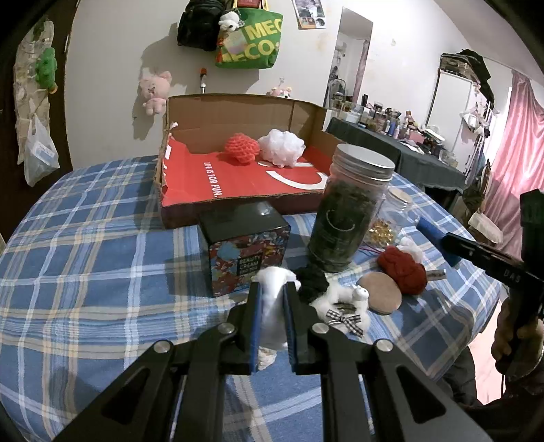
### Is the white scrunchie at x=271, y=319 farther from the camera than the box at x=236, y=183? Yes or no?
no

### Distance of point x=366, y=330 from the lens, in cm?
16.3 cm

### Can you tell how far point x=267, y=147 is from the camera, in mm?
421 mm

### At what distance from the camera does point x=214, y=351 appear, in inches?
2.5 in

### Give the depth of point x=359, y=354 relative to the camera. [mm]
63 mm

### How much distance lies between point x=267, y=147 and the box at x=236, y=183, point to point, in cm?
12.7 cm

